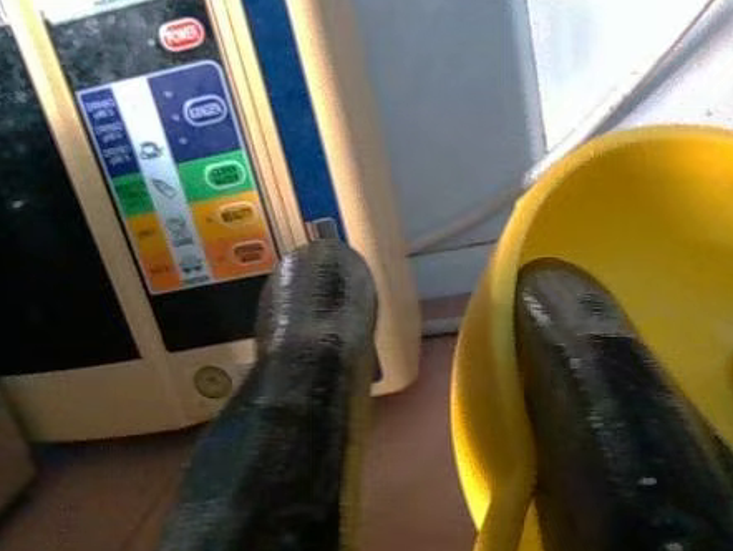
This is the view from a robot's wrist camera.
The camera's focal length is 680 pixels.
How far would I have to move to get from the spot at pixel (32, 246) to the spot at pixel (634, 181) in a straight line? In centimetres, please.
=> 28.8 cm
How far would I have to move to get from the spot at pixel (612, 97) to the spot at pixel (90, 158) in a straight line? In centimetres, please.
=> 31.1 cm
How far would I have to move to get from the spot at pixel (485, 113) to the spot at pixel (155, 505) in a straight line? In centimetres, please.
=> 30.7 cm
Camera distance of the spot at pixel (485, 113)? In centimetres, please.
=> 44.1 cm
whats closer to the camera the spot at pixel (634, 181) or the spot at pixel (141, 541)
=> the spot at pixel (634, 181)
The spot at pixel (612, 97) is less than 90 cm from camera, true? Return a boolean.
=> true
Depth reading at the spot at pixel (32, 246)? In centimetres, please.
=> 32.9 cm
